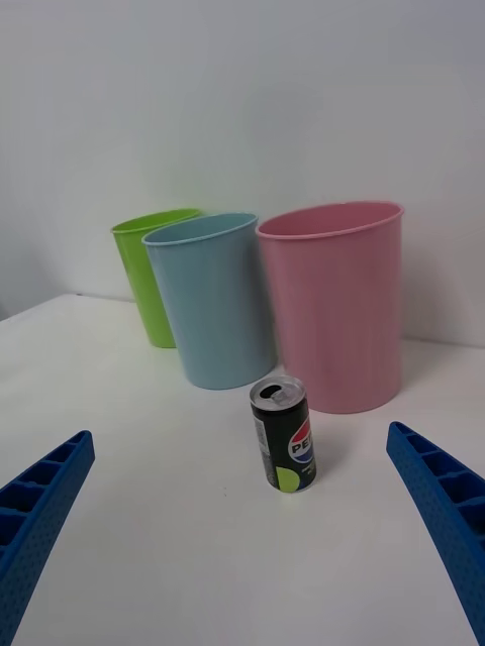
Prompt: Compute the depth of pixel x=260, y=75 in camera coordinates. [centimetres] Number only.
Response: 55.9

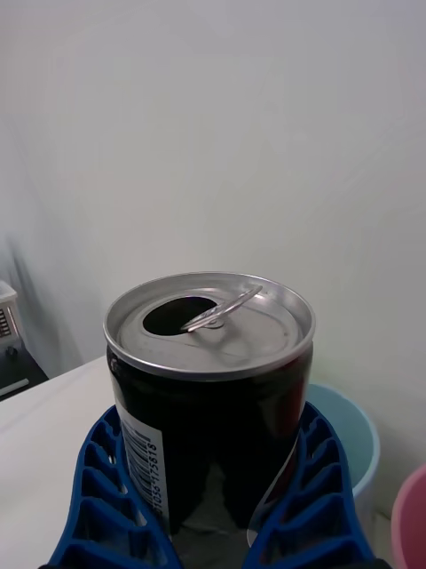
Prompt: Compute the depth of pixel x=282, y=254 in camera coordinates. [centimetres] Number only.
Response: 43.3

